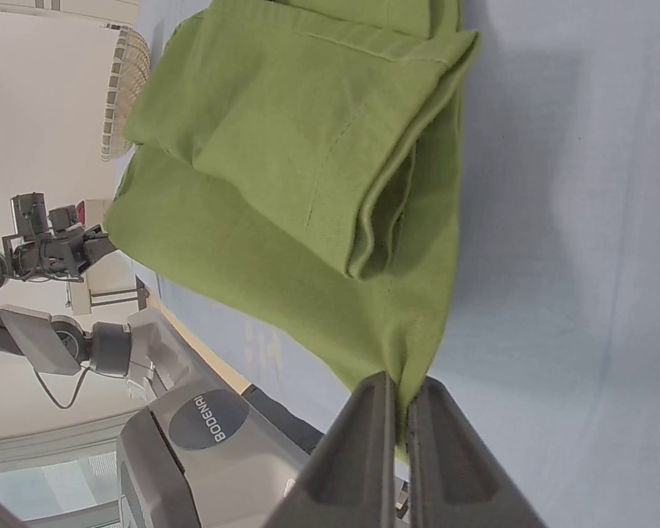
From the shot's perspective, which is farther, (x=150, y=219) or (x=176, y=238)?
(x=150, y=219)

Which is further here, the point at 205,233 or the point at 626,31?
the point at 205,233

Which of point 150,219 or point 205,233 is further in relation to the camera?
point 150,219

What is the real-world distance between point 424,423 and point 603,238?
0.217 feet

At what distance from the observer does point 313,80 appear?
12.2cm

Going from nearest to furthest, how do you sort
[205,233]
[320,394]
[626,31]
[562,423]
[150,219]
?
1. [626,31]
2. [562,423]
3. [320,394]
4. [205,233]
5. [150,219]

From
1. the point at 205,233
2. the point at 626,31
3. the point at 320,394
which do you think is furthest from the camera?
the point at 205,233

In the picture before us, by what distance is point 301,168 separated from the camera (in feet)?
0.401

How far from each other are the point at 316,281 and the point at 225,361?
0.589ft

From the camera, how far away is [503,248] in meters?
0.089

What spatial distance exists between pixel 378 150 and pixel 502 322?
66mm

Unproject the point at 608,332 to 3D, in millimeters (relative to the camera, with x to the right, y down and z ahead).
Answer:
(74, 22, 68)

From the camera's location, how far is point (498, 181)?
3.45 inches

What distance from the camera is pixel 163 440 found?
26.8 centimetres

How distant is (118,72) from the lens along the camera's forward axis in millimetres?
470

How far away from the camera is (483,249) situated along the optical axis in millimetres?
95

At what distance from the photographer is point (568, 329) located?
76 millimetres

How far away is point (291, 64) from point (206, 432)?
28.7 centimetres

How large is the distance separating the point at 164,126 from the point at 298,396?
0.761 feet

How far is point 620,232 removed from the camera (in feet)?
0.204

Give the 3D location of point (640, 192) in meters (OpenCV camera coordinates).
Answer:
(0.077, -0.016, 0.057)

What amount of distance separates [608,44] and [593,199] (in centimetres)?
4.5

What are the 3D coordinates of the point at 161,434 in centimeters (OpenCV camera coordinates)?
(-15.6, 15.6, 27.4)
